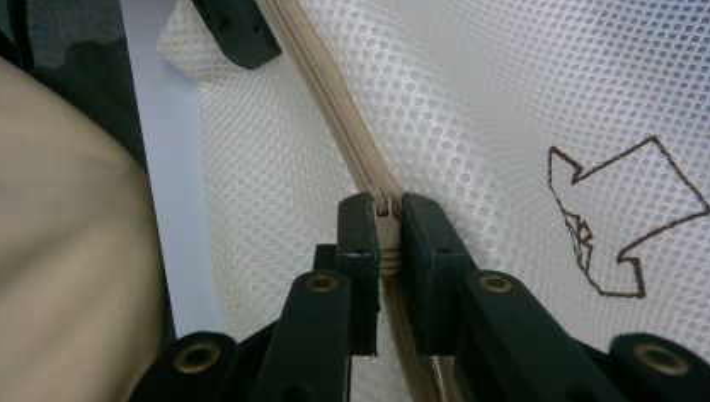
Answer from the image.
Does the slider located at (382, 208) fall at a range of less than 20 centimeters from the camera?
1) Yes
2) No
1) Yes
From this vantage point, how far off is point (116, 365)?
1) 8.7 centimeters
2) 4.2 centimeters
3) 17.9 centimeters
3) 17.9 centimeters
Identify whichever of point (46, 179) and point (579, 58) lies farther from the camera.
1) point (579, 58)
2) point (46, 179)
2) point (46, 179)
Tell me how much more distant point (217, 53) is than point (394, 273).
1) 1.8 centimeters
2) 3.8 centimeters
3) 7.7 centimeters
4) 0.9 centimeters
3) 7.7 centimeters
Say the depth of point (176, 34).
1) 16.5 centimeters
2) 24.0 centimeters
1) 16.5 centimeters
How far off is point (184, 63) from whoever took this picture?
1) 17.1 centimeters
2) 8.7 centimeters
1) 17.1 centimeters
